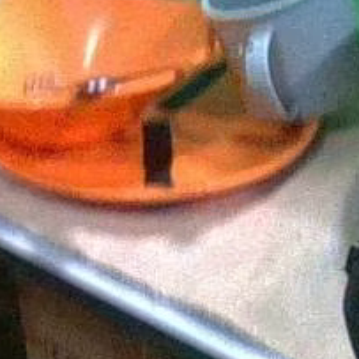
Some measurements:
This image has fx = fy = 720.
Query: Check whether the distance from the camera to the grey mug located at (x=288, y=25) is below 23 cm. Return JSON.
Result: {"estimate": false}
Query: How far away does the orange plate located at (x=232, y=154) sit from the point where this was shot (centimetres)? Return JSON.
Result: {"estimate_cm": 39.8}
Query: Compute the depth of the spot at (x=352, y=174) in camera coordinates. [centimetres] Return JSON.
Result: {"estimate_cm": 38.5}
